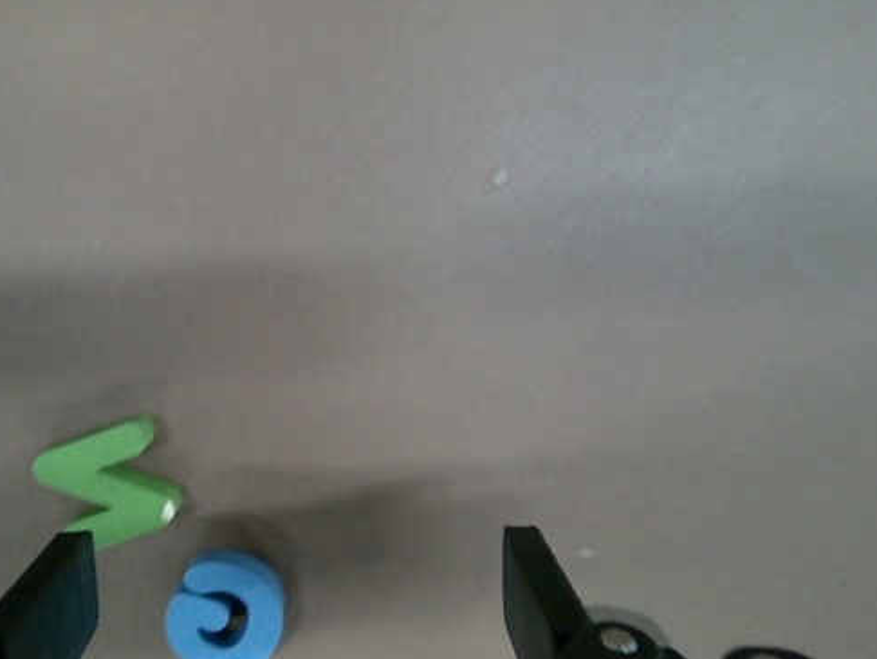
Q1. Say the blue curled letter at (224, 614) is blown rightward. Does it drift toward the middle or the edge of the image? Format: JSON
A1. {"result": "the middle"}

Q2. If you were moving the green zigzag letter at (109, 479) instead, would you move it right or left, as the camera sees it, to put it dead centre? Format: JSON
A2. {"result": "right"}

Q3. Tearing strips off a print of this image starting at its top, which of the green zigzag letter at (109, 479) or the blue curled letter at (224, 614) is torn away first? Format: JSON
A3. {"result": "the green zigzag letter"}

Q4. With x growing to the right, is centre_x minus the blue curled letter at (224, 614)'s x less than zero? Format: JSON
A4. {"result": "no"}

